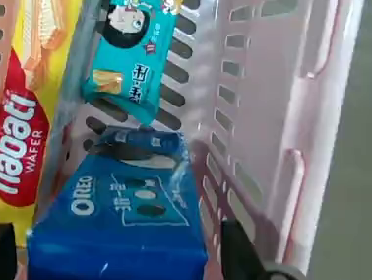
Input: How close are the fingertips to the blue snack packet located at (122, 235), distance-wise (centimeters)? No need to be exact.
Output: The gap is 3 cm.
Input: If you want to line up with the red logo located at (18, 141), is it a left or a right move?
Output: Left, as far as I can tell.
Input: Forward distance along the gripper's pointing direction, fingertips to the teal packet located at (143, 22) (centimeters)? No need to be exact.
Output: Around 10 cm forward.
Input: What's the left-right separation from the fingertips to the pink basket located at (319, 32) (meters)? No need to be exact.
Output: Roughly 0.07 m right for the pink basket located at (319, 32).
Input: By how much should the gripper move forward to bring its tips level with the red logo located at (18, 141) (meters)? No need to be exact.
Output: About 0.04 m along the axis.
